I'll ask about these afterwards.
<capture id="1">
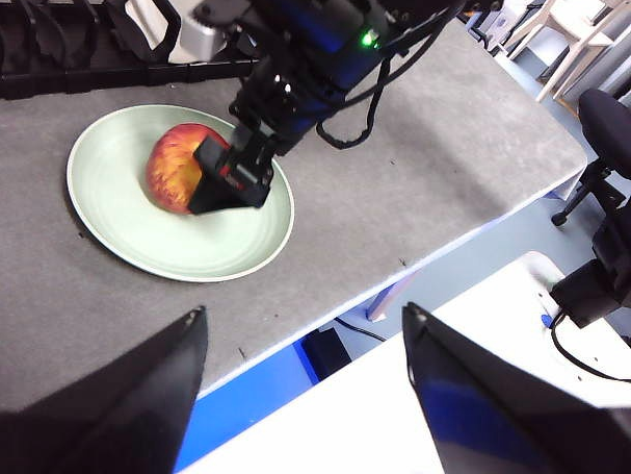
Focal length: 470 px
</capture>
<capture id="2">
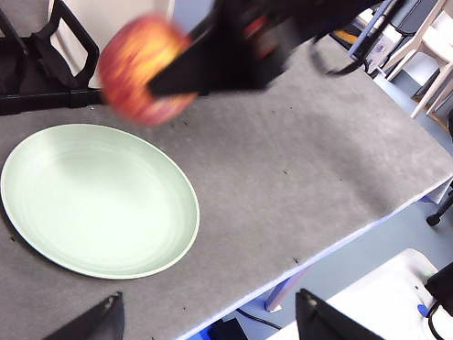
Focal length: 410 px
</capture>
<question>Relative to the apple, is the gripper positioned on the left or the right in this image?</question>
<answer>right</answer>
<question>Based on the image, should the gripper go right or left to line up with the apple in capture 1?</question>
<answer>left</answer>
